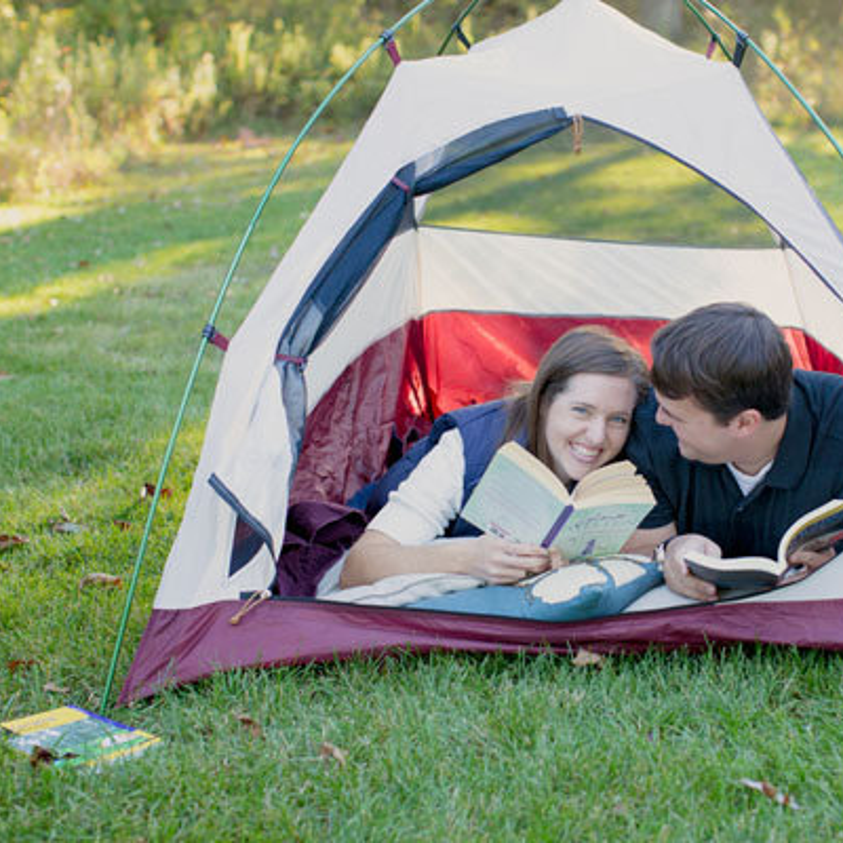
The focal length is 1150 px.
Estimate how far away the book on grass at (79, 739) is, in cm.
205.7
